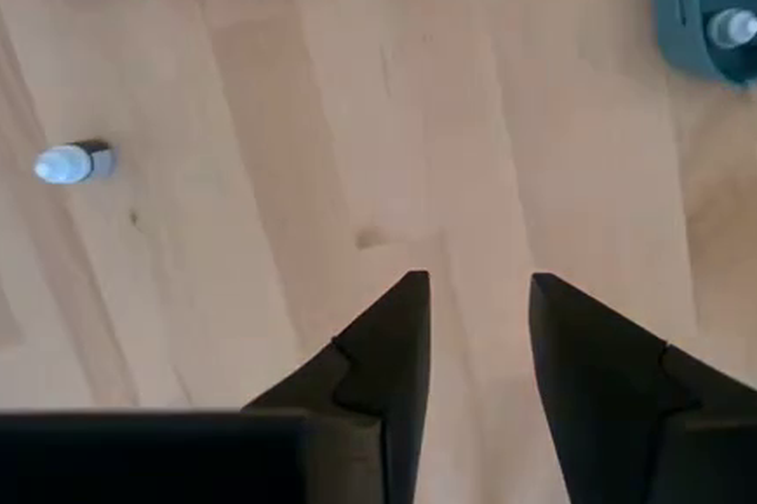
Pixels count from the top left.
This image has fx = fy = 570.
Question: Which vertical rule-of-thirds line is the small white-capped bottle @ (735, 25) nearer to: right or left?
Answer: Right

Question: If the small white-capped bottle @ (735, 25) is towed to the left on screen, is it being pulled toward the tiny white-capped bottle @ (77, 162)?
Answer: Yes

